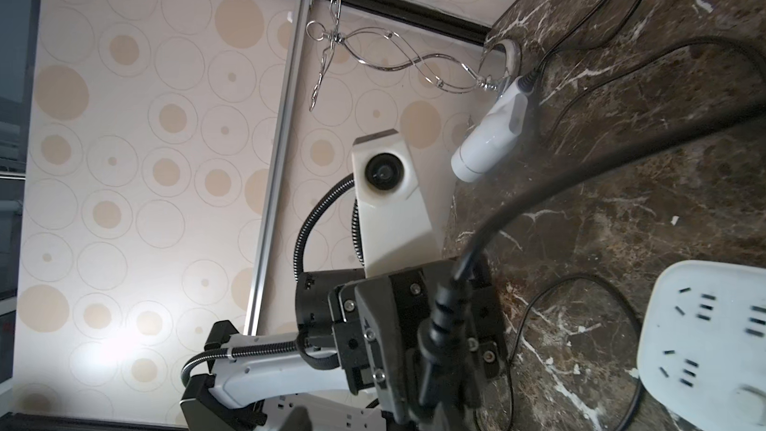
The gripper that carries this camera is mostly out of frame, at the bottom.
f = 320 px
How deep is the square white power strip relative to the fingertips, in the gripper's pointing direction? Roughly is fine.
84 millimetres

So is the square white power strip left of the fingers, or right of them?
right

